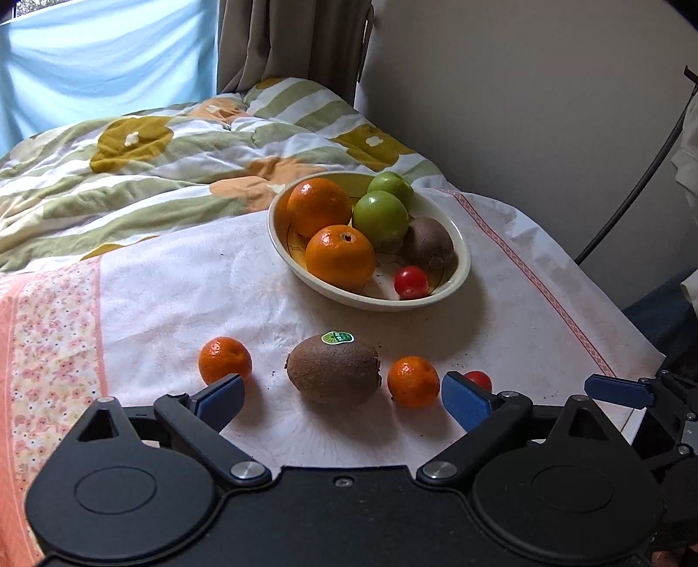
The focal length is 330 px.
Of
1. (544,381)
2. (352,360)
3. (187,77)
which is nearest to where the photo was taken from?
(352,360)

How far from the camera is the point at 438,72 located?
88.8 centimetres

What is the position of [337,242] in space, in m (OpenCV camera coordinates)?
(-0.005, -0.048, 0.256)

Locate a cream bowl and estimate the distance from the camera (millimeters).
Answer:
[463, 266], 295 millimeters

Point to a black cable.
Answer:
(641, 186)

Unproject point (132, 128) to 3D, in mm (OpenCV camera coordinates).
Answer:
(-600, -494, 679)

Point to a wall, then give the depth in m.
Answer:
(524, 87), 0.668 m

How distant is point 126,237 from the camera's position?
52.4 centimetres

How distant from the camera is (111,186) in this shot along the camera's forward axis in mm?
581

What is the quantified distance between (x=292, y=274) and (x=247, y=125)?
0.76 m

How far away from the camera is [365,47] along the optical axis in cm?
109.0

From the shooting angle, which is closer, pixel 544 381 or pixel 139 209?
pixel 544 381

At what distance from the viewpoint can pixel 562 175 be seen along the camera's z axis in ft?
2.25

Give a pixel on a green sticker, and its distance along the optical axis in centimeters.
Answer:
(337,338), 21.6 centimeters

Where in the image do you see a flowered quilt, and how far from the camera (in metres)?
[153,166], 0.647 metres

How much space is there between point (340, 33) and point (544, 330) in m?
1.40

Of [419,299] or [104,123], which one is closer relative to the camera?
[419,299]

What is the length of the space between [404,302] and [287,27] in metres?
1.19

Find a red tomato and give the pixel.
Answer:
(479, 380)

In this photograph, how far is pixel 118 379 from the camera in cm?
19.9

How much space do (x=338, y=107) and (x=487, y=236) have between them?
0.81 metres

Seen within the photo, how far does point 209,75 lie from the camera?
41.60 inches

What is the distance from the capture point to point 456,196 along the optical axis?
0.43 m
